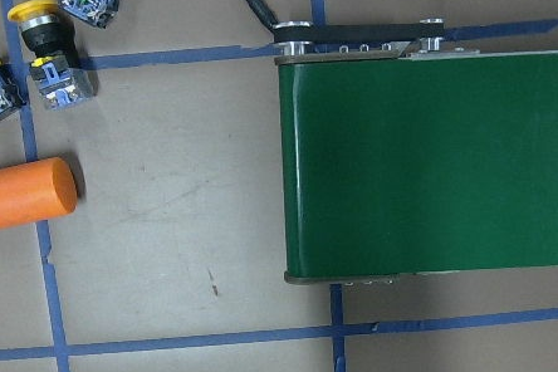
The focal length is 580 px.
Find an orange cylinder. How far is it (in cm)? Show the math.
Pixel: (30, 192)
Edges: (7, 169), (19, 224)
Span in the image = √((19 - 7)² + (224 - 169)²) = 56 px
Physical span ≈ 4.3 cm
Depth = focal length · physical span / span in the image = 580 · 4.3 / 56 = 44.5 cm
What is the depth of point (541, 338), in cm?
50.4
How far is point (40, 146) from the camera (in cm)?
47.2
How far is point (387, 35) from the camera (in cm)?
40.0
